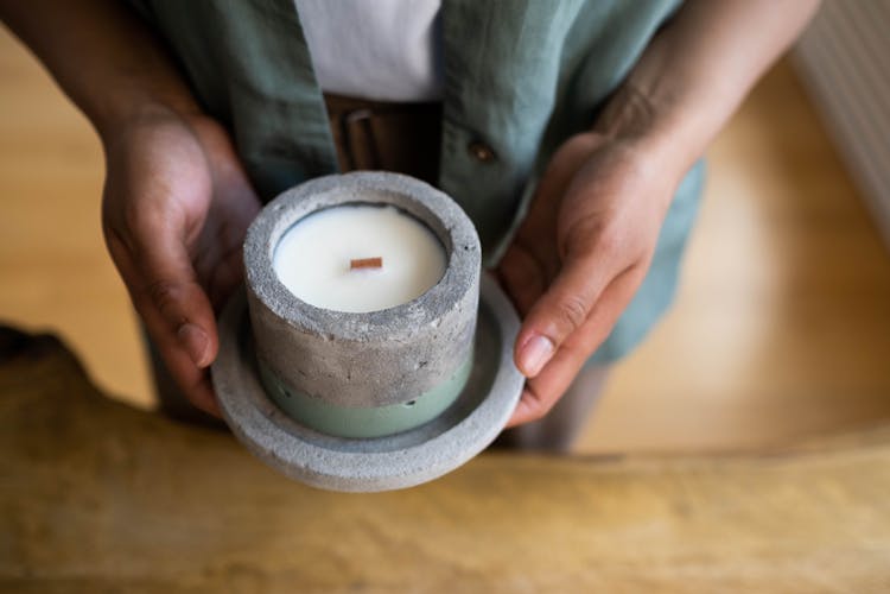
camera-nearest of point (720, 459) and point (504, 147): Point (504, 147).
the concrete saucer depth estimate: 63 centimeters.
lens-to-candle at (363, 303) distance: 62 centimeters.
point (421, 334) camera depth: 60 centimeters.
